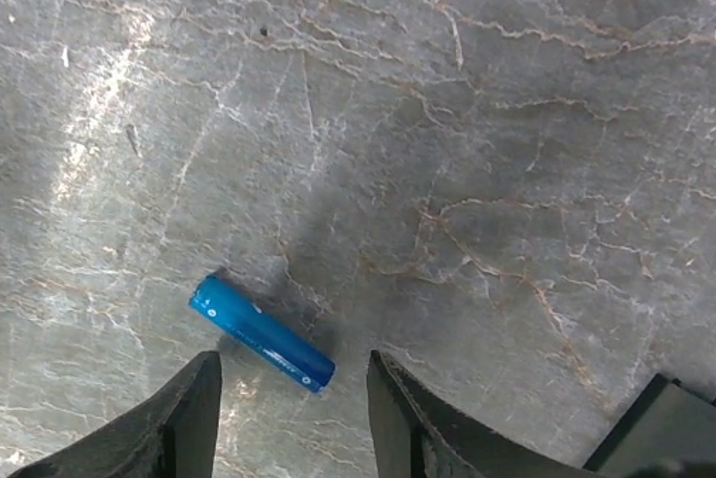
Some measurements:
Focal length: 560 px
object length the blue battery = 1.7 inches
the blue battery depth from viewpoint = 5.6 inches
